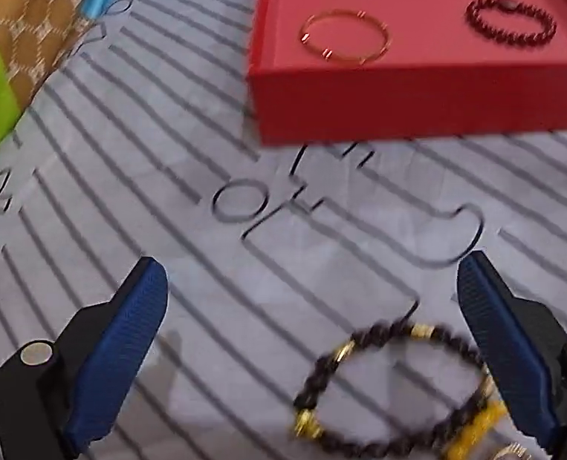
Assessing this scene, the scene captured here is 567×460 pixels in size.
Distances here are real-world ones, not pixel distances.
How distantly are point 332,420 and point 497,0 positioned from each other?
0.296m

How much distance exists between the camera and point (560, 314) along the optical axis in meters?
0.162

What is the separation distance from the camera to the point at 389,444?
0.147 m

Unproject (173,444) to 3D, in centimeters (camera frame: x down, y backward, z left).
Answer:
(8.2, -15.5, 4.1)

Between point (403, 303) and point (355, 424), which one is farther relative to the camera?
point (403, 303)

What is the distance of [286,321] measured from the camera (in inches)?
7.03

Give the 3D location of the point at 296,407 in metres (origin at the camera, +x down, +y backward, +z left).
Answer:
(0.065, -0.158, -0.004)

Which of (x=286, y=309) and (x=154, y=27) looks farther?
(x=154, y=27)

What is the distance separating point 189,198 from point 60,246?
69 mm

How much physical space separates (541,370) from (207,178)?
17.8cm

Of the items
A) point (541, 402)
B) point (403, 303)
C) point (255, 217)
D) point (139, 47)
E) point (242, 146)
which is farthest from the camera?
point (139, 47)

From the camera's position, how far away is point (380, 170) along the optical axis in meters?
0.212

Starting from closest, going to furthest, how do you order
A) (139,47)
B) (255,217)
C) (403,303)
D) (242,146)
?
(403,303), (255,217), (242,146), (139,47)

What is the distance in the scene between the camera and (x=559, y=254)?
0.176m

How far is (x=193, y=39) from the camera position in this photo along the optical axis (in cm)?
28.6

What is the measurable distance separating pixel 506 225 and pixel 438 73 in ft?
0.245

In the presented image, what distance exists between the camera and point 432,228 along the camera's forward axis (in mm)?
192

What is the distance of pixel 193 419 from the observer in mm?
160

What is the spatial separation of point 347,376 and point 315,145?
11.5cm

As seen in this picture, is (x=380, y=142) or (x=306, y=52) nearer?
(x=380, y=142)

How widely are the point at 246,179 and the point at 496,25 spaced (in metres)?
0.205

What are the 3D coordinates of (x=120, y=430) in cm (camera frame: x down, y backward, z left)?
(8.1, -15.9, 6.2)

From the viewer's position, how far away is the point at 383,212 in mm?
200
